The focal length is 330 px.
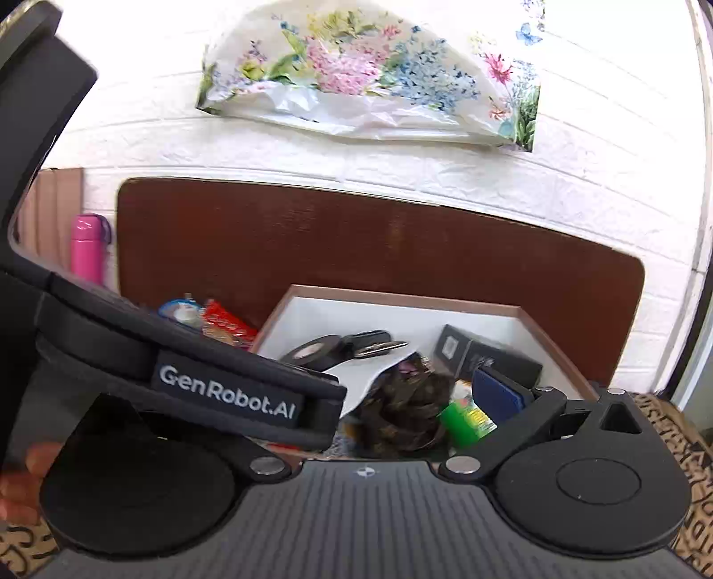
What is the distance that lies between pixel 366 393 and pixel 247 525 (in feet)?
0.74

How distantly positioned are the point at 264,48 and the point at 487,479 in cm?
47.2

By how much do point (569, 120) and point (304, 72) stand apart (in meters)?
0.39

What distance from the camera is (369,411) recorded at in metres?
0.24

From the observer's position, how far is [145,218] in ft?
1.41

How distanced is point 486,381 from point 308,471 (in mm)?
88

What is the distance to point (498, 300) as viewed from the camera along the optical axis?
1.396 ft

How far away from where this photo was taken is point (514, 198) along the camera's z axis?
0.42m

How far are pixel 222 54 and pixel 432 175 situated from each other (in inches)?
13.01

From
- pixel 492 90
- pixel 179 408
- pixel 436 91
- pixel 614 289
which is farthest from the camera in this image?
pixel 614 289

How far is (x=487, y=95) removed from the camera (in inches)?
12.67

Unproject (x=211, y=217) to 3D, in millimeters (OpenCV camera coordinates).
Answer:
(-216, -102, 424)

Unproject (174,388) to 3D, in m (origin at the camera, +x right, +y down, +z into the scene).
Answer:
(-0.043, 0.022, 0.063)

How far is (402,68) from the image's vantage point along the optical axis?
34.4 cm

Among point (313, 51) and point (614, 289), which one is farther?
point (614, 289)

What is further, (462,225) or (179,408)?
(462,225)

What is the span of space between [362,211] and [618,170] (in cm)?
42.2

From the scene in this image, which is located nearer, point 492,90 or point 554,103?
point 492,90

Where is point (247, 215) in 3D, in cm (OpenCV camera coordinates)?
(-15.8, -10.1, 42.0)

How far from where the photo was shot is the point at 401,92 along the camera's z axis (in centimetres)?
35.8

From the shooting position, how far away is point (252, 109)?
1.256 ft

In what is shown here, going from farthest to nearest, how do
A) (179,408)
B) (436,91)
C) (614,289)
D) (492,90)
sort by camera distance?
(614,289)
(436,91)
(492,90)
(179,408)

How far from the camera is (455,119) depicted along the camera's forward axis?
1.205ft
